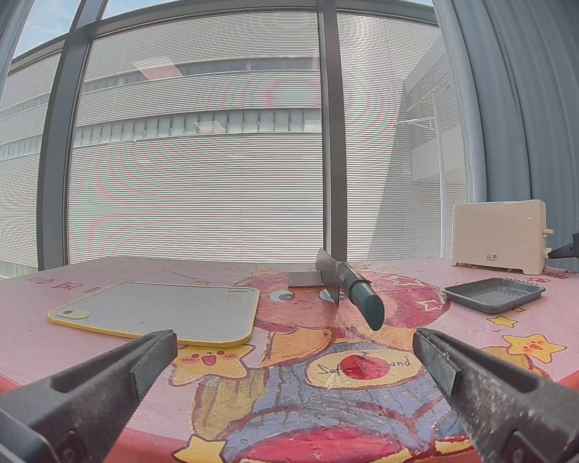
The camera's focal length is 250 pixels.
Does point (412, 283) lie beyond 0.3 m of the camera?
yes
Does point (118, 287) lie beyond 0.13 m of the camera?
yes
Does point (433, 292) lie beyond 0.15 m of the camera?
yes
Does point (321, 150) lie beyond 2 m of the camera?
no
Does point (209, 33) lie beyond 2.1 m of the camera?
no
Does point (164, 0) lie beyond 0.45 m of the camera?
yes
